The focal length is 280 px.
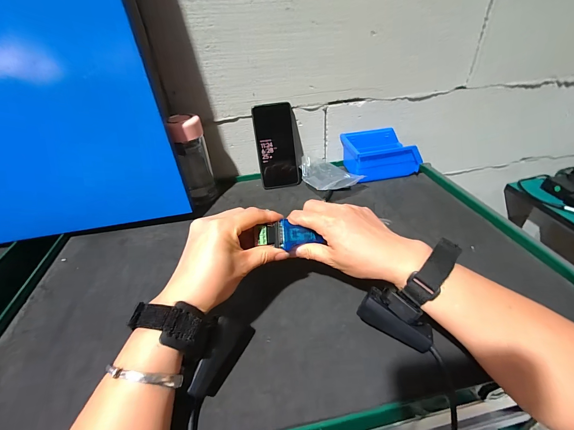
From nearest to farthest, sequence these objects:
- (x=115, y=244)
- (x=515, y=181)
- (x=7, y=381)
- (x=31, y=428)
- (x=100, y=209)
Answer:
1. (x=31, y=428)
2. (x=7, y=381)
3. (x=115, y=244)
4. (x=515, y=181)
5. (x=100, y=209)

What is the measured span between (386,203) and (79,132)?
0.862 meters

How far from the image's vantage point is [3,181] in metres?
0.602

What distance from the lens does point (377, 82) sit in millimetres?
548

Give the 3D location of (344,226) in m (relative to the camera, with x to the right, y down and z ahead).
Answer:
(0.061, 0.012, 0.291)

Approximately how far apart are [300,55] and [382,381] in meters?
0.511

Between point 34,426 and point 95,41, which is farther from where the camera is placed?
point 95,41

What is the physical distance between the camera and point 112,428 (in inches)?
7.71

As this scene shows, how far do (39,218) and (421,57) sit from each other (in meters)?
0.903

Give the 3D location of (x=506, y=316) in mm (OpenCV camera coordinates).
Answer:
(186, 86, 234)

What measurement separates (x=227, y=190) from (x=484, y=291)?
0.462 m

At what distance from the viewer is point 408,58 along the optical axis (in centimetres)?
53.6

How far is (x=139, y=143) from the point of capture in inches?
36.53

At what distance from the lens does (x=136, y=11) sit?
423 mm

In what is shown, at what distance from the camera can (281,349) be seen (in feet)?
0.957

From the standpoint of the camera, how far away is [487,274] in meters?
0.369

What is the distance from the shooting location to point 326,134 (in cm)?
58.5

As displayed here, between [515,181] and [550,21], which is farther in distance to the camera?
[515,181]

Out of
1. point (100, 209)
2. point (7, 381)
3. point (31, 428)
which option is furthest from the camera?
point (100, 209)

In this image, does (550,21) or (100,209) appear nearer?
(550,21)

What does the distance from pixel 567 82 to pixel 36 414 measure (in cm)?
104.7

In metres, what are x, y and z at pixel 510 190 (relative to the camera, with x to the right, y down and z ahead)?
(0.618, -0.067, 0.762)

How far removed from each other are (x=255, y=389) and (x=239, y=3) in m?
0.535
